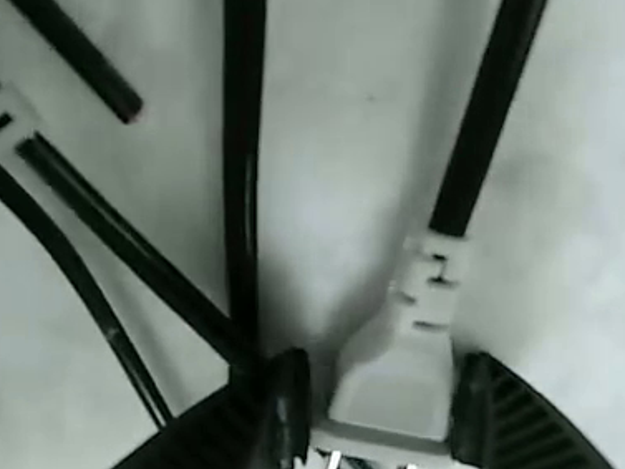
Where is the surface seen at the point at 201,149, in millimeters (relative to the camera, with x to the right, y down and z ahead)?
(-16, -12, 108)

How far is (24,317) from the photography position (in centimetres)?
12.6

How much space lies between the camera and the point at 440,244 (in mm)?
103

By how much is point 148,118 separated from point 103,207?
1.6cm

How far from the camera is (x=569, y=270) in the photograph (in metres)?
0.110

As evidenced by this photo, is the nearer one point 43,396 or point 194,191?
point 194,191

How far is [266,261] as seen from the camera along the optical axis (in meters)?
0.115

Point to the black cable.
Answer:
[503, 73]

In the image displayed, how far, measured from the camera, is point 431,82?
100 mm

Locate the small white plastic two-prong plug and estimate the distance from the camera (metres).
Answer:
(388, 385), 0.115 metres

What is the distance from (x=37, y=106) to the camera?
4.24 inches

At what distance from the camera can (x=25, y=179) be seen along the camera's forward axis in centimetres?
11.3

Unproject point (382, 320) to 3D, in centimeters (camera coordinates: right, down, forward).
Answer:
(1.1, 1.3, 11.3)

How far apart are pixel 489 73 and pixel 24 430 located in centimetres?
10.3

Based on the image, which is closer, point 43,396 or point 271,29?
point 271,29

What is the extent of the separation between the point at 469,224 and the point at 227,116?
36 millimetres

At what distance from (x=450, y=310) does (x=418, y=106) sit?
0.029 meters

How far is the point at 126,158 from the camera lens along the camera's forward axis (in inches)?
4.33
